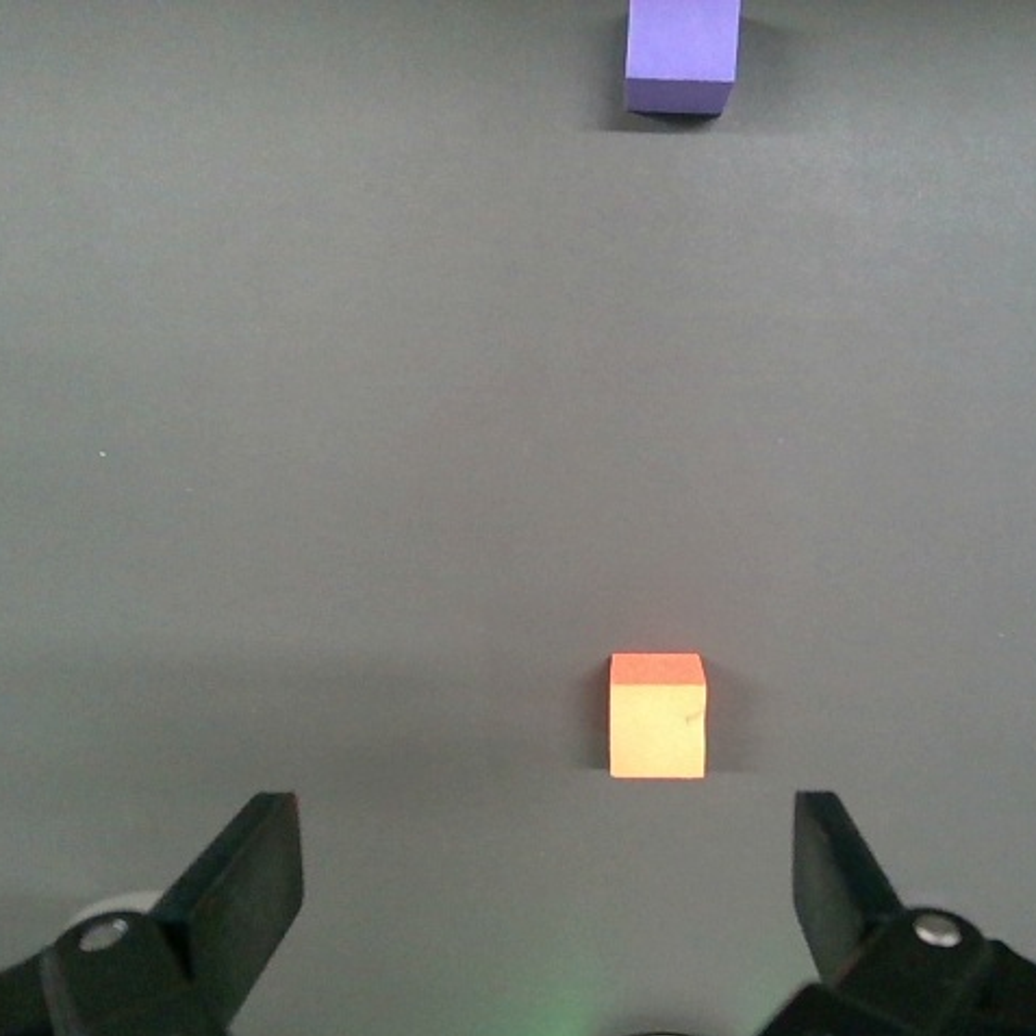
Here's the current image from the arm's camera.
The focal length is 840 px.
Input: Is the orange block seen at column 657, row 715 more than 81mm wide, edge to edge? (Y/N)
Output: N
Input: Camera-to-orange block seen at column 657, row 715 range? Report lengths in millimeters. No need to be exact.
Output: Approximately 535mm
Input: Say the depth of the purple block seen at column 683, row 53. Report lengths in millimeters. No need to be exact.
Output: Approximately 468mm
